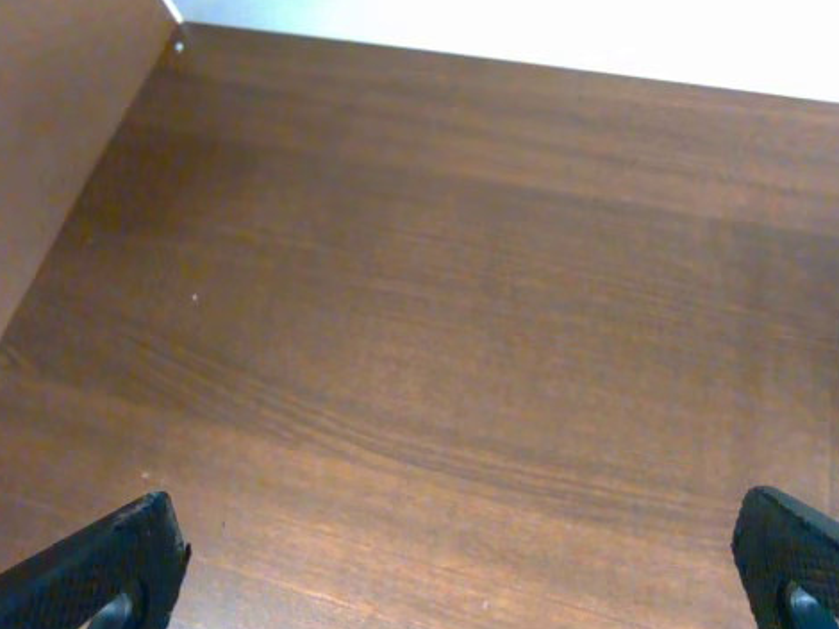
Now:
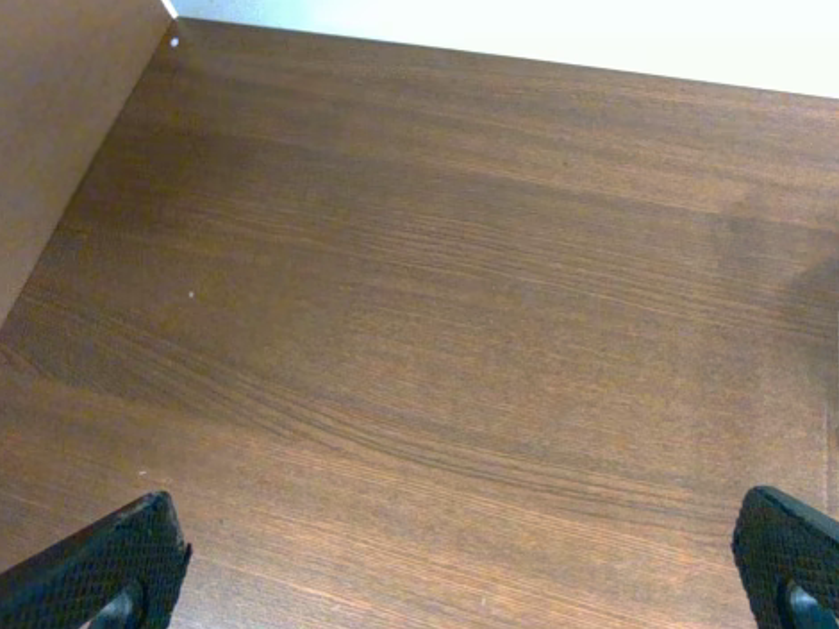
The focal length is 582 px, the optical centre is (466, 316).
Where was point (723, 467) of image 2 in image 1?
[726, 471]
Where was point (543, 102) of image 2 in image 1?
[546, 107]
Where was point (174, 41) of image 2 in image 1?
[178, 47]
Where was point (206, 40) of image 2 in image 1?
[210, 45]
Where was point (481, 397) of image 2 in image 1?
[483, 401]
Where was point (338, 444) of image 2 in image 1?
[340, 447]
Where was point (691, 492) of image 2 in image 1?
[693, 496]
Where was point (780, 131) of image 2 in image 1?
[783, 135]
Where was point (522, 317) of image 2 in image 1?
[524, 320]
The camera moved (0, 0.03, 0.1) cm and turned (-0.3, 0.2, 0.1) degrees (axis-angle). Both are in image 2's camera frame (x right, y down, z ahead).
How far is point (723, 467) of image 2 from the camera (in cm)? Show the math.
Match in image 1: (726, 471)
Lens distortion: small
With the camera's turn undone = (726, 471) rotated by (0.3, -0.2, -0.1) degrees = (723, 467)
Disparity in x = 723 - 723 = 0 px, too small to triangulate
Estimated depth: about 42.8 cm
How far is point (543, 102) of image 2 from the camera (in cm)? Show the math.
Match in image 1: (546, 107)
Lens distortion: small
With the camera's turn undone = (546, 107) rotated by (0.3, -0.2, -0.1) degrees = (544, 104)
Disparity in y = 104 - 102 = 2 px, too small to triangulate
Estimated depth: about 56.9 cm
